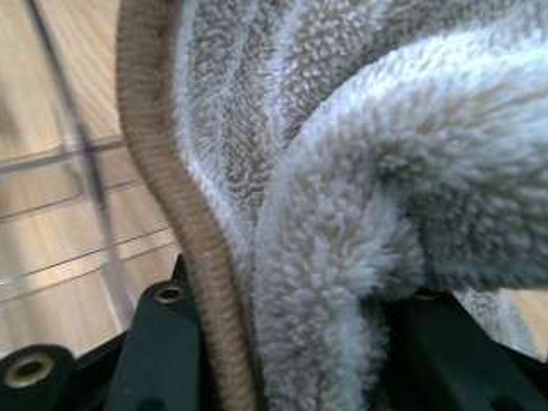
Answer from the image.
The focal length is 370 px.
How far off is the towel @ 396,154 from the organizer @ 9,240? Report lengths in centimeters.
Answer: 21 cm
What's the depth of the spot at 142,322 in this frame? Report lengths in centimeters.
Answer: 6 cm
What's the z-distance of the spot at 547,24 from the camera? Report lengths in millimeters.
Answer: 54 mm
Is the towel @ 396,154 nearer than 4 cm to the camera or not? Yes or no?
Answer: no
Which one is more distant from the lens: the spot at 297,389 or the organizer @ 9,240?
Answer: the organizer @ 9,240
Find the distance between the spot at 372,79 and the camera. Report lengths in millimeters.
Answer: 61 mm
